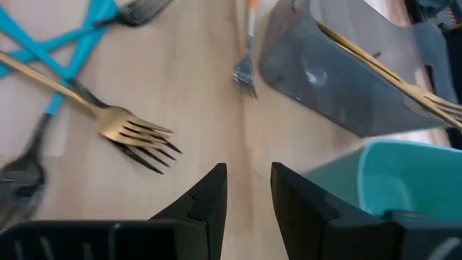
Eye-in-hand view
By how much, and which way, is the gold fork near [126, 126] off to the side of the gripper?

3.3 inches to the left.

How far forward until the jaws are level with the gold fork near [126, 126]?

2.5 inches.

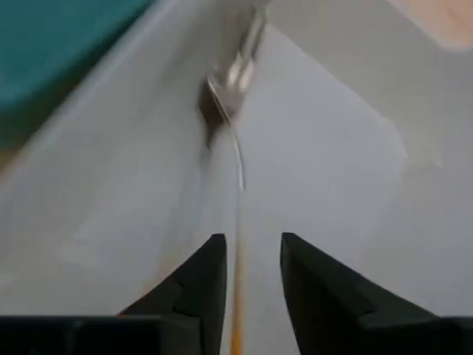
By how much, and which way, is the slim orange-handled fork near [230, 93] off to the side of the gripper?

0.3 inches to the left.

How far forward until the jaws are level with the slim orange-handled fork near [230, 93]?

2.9 inches.

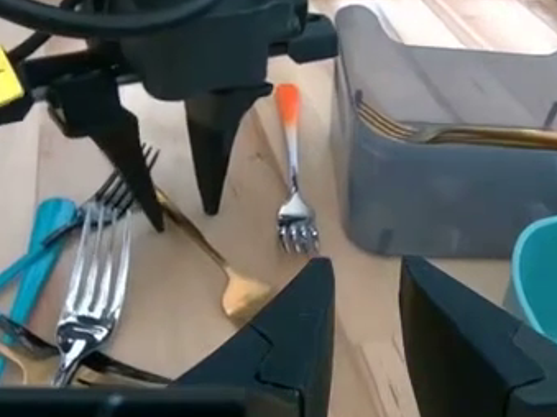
By how much, and which way, is the orange-handled fork near [288, 166] off to the side of the gripper?

1.3 inches to the left.

How far forward until the jaws are level with the orange-handled fork near [288, 166]?

8.7 inches.

